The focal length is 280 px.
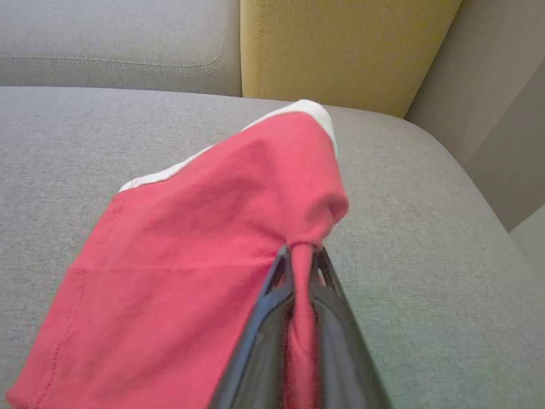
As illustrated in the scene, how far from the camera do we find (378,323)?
7.87 inches

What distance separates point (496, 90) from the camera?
1.046 ft

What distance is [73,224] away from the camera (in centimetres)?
22.1

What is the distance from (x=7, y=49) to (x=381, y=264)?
2.136 feet

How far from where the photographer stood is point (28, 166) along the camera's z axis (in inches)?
9.98

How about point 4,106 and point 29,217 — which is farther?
point 4,106

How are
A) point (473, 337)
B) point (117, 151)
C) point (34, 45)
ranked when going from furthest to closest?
point (34, 45) > point (117, 151) > point (473, 337)

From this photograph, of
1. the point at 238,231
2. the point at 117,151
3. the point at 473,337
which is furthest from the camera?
the point at 117,151

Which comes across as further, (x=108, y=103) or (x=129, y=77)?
(x=129, y=77)

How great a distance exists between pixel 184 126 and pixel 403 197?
25.1cm

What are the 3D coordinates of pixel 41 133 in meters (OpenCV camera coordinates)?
(-0.222, -0.069, 0.286)

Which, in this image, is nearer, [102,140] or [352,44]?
[102,140]

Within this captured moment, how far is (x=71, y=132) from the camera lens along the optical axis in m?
0.291

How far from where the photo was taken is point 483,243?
269 millimetres

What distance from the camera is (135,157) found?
10.91 inches

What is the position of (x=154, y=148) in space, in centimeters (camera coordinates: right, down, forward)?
(-11.5, -5.5, 28.9)

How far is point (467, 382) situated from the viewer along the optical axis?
0.182 metres

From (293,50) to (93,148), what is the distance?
297 millimetres

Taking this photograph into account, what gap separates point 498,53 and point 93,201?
18.11 inches

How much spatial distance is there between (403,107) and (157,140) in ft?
1.335

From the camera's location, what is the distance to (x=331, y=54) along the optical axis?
0.413m

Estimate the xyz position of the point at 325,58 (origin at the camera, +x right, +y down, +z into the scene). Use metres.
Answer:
(0.080, -0.219, 0.418)

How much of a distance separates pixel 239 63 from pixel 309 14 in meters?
0.164
